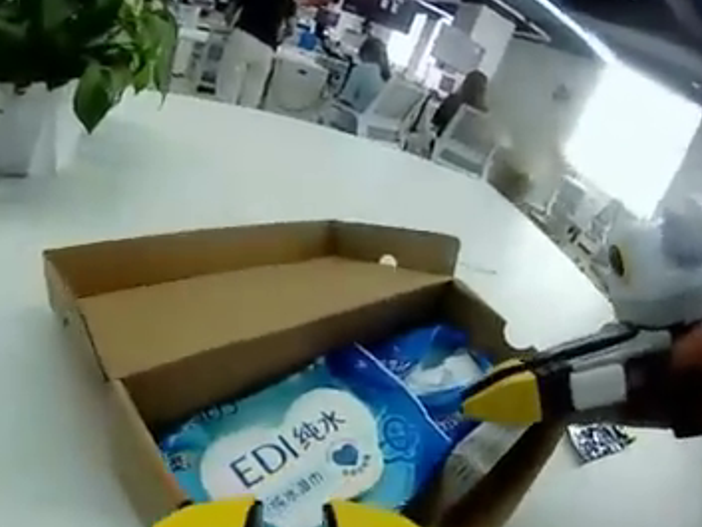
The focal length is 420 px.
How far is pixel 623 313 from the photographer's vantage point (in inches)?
9.23

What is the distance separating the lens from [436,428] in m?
0.254

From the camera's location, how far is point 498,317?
33.5cm

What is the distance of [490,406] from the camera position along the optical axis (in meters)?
0.226

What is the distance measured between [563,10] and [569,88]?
42.63 inches

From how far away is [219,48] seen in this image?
2.431 m

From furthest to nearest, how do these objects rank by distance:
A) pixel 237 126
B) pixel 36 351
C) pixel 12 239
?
pixel 237 126, pixel 12 239, pixel 36 351

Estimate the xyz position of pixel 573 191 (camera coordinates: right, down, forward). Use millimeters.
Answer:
(2294, -770, 3833)

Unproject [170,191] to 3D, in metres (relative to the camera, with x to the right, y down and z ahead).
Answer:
(-0.222, -0.093, 0.483)

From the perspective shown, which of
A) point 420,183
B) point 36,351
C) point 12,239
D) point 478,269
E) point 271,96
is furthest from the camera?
point 271,96

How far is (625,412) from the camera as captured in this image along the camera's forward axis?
0.190 metres

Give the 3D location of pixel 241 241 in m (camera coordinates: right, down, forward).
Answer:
(-0.098, -0.020, 0.370)

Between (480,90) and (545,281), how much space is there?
2.614 metres

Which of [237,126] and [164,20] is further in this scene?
[237,126]

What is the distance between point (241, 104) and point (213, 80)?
26.9cm

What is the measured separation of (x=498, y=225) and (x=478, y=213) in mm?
54

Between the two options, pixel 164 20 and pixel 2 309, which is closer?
pixel 2 309

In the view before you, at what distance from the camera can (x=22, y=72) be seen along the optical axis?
295 mm

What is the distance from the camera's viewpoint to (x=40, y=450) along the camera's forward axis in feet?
0.578

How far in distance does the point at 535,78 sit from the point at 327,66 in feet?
10.887

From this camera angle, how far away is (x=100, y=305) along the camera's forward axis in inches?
9.62

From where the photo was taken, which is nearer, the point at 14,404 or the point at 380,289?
the point at 14,404

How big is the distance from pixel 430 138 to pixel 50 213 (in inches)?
128.89
